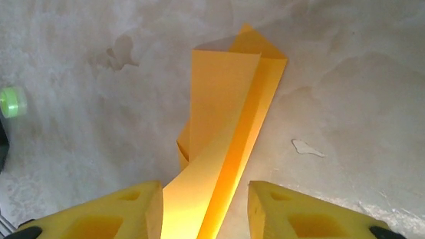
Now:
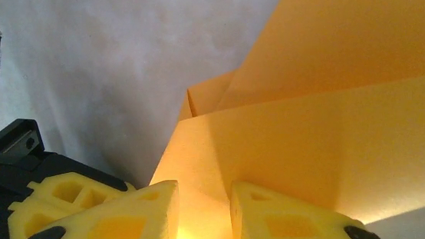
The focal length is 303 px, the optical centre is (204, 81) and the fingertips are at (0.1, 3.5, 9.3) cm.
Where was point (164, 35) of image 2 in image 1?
[163, 103]
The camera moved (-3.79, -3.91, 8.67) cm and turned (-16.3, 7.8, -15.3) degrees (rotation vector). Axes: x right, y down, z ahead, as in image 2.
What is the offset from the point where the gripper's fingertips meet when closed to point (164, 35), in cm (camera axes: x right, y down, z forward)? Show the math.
In image 1: (163, 103)
Lens distortion: small
Corrected for the turn = (163, 103) rotated by (16.3, -7.8, 15.3) degrees = (126, -2)
Shift in x = 126 - 164 = -38 px
Pixels from centre = 126 - 204 = -78 px
Depth = (focal length × move right - pixels from centre × move ahead) / shift = (303 × (-3.79) - (-78) × 8.67) / (-38) = (-1148.37 - (-676.26)) / (-38) = -472.11 / (-38) = 12.4 cm
Right of the camera = (x - centre x) × depth / focal length = (164 - 204) × 12.4 / 303 = -1.6 cm
Down from the camera = (y - centre y) × depth / focal length = (35 - 81) × 12.4 / 303 = -1.9 cm
Offset = (right, down, depth) - fingertips = (-1.6, -1.9, 12.4) - (0.1, 3.5, 9.3) = (-1.7, -5.4, 3.1) cm
Would closing now pinch that exact spot? no
